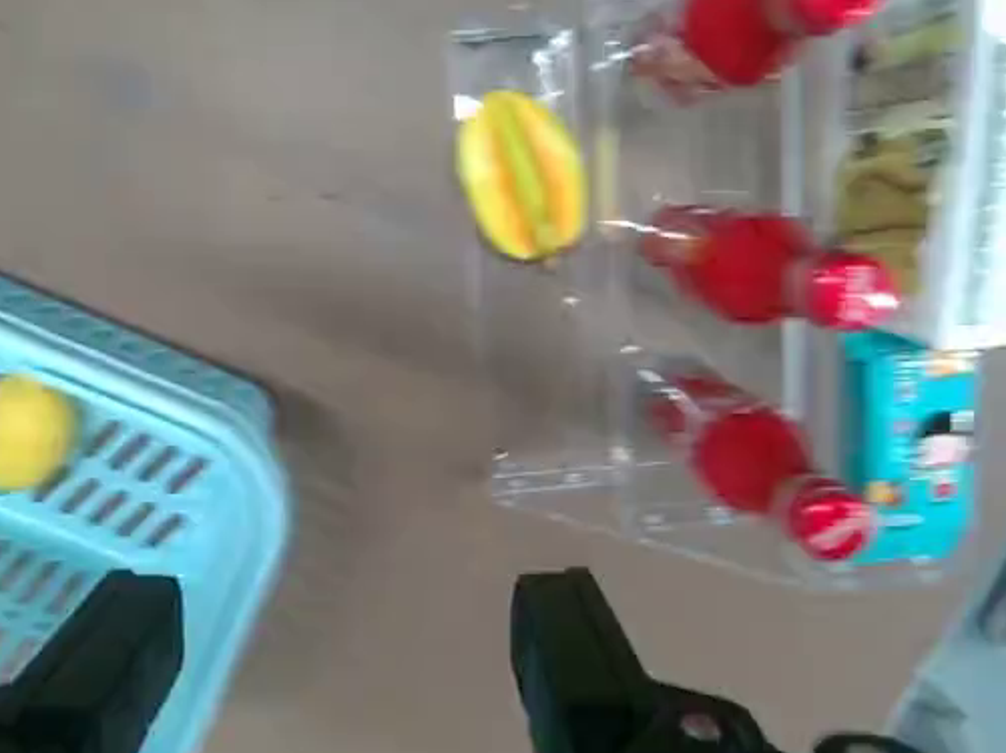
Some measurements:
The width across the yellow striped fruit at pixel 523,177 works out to 71 millimeters.
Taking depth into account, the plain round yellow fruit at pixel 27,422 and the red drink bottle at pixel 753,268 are 425 millimeters apart.
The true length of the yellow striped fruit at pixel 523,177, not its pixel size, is 104 millimeters.
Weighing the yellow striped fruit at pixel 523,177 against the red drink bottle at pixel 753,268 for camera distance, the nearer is the red drink bottle.
